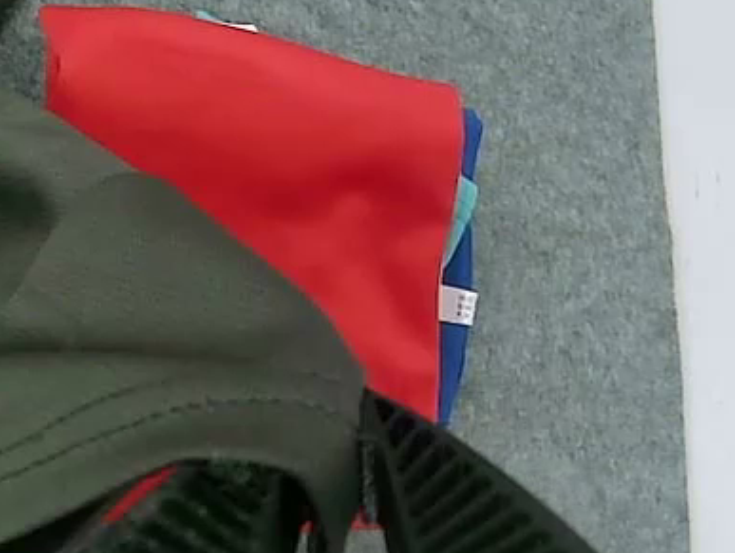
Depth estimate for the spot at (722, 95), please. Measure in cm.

The depth is 51.2 cm.

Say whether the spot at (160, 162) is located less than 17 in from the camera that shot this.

yes

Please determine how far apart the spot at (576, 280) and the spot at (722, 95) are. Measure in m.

Around 0.147 m.

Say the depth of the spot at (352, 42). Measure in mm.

It's roughly 428 mm from the lens.

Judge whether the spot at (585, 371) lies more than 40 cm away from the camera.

yes

